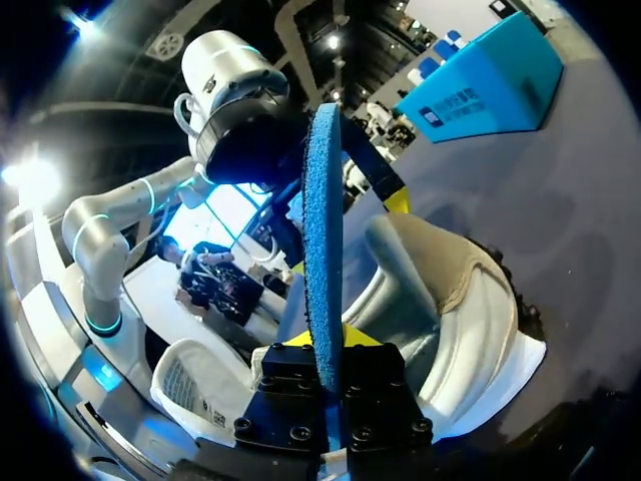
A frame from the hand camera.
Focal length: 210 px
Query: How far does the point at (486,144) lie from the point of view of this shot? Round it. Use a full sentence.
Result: The z-distance from the camera to the point at (486,144) is 0.25 metres.
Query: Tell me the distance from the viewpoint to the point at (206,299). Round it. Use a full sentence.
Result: In this image, the depth of the point at (206,299) is roughly 1.38 metres.
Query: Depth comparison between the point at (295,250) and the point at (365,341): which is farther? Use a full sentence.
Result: Of the point at (295,250) and the point at (365,341), the more remote from the camera is the point at (295,250).
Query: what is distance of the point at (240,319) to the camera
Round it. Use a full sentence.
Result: From where the picture was taken, the point at (240,319) is about 1.36 metres away.
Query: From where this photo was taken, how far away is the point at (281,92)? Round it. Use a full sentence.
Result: From the lens, the point at (281,92) is about 0.18 metres away.
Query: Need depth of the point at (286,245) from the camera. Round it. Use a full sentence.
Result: The camera sees the point at (286,245) at a depth of 0.19 metres.
